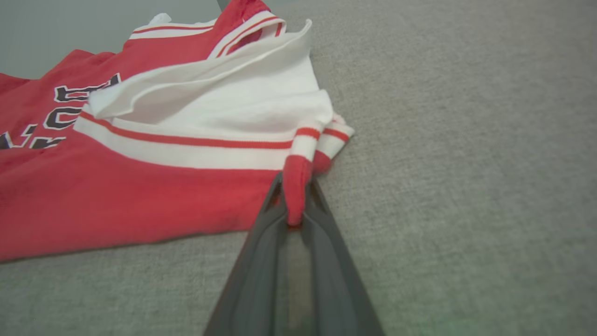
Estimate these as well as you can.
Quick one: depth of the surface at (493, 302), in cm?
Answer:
I'd estimate 6.4cm.
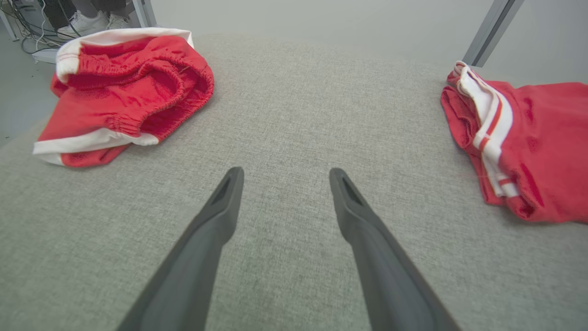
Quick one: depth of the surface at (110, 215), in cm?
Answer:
I'd estimate 14.1cm.
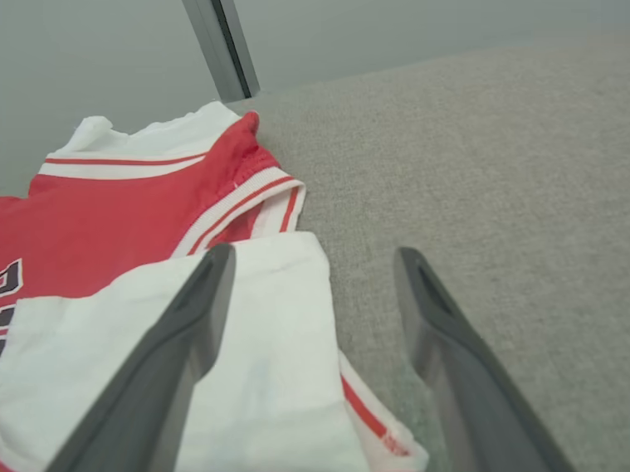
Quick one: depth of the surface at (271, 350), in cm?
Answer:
I'd estimate 14.1cm.
